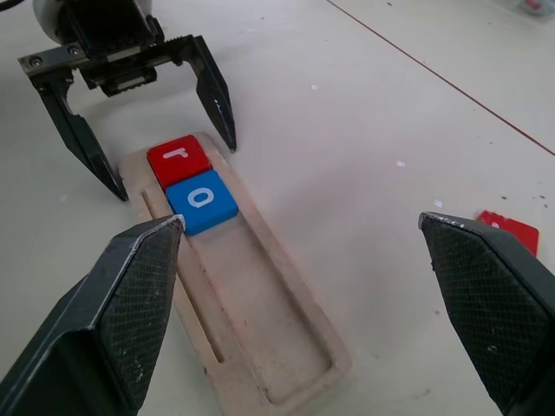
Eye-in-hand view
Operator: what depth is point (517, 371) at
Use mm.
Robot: 62mm
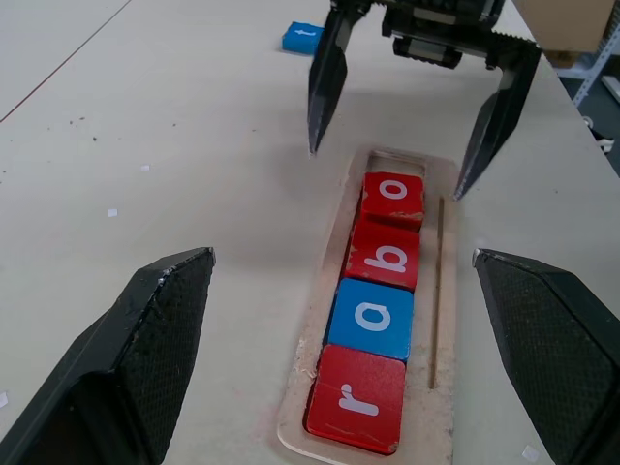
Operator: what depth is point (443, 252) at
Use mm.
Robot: 176mm
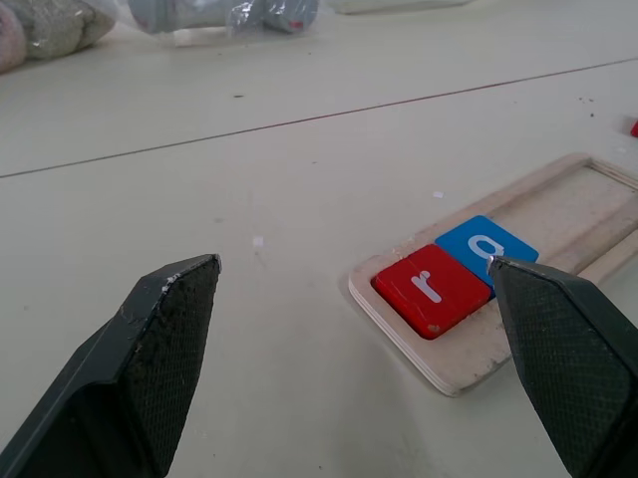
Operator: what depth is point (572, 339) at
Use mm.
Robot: 70mm
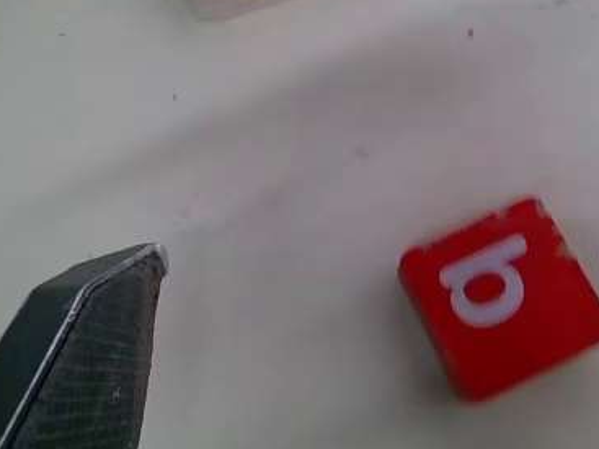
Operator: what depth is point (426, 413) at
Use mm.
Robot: 118mm
